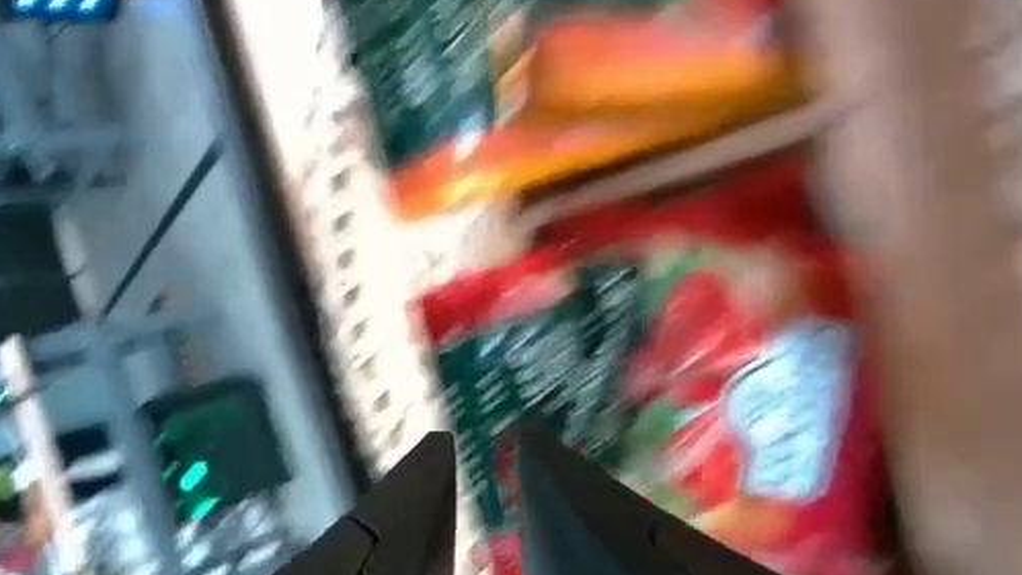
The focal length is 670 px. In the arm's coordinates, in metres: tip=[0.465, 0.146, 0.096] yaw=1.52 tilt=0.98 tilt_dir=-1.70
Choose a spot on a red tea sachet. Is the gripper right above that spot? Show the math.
Red tea sachet: at (692, 401)
Spot straight below the gripper: (593, 429)
Error right in the image ≈ 0.013 m
Error up in the image ≈ 0.007 m
Image right, in the arm's axes = (cos(yaw), sin(yaw)) = (cos(1.52), sin(1.52)) = (0.051, 0.999)
Image up, in the arm's axes = (-sin(yaw), cos(yaw)) = (-0.999, 0.051)
Move = error right × image right + error up × image up = 0.013 × (0.051, 0.999) + 0.007 × (-0.999, 0.051) = (-0.006, 0.013) m
New position = tip + move = (0.465, 0.146) + (-0.006, 0.013) = (0.459, 0.159) m
Distance to move = √((-0.006)² + 0.013²) = 0.014 m
Lined up (within 0.02 m)? 0.014 < 0.02, so yes
